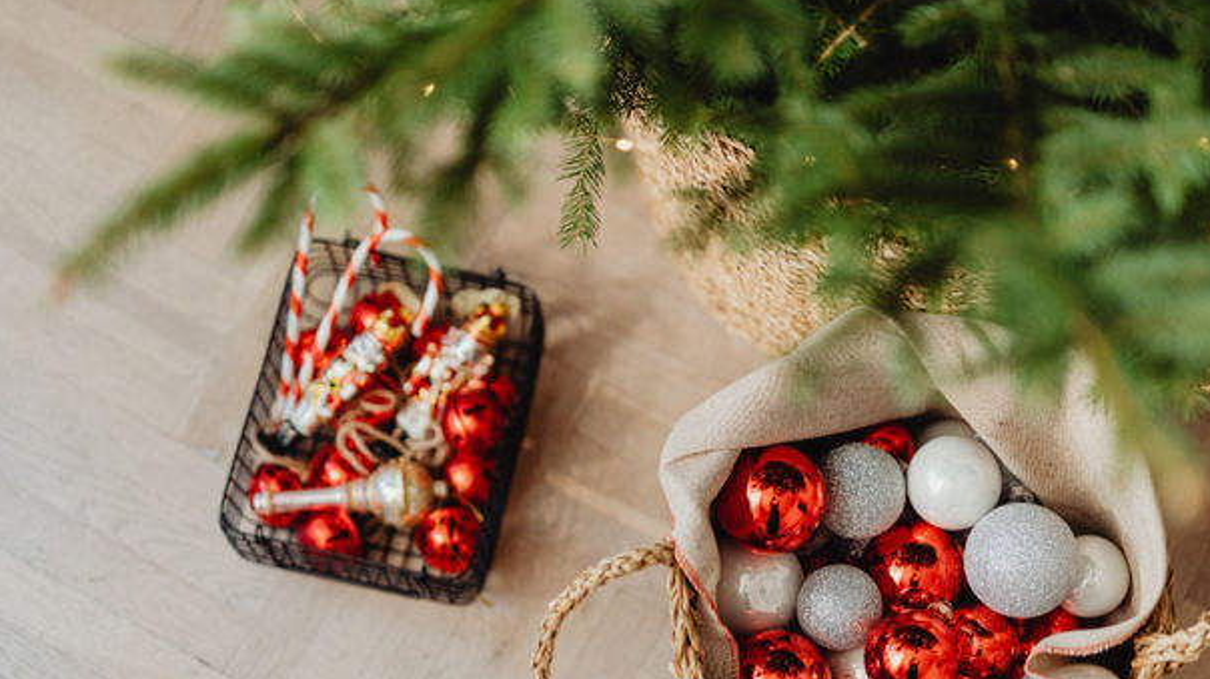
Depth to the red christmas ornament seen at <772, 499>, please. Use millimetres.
828 mm
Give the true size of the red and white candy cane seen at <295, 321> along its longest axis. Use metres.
0.140 m
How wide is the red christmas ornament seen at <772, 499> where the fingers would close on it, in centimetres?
6.2 cm
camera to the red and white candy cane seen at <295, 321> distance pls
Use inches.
37.5 in
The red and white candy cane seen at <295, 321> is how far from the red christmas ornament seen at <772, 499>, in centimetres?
34.2 cm
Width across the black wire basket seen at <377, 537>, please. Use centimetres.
18.1 cm
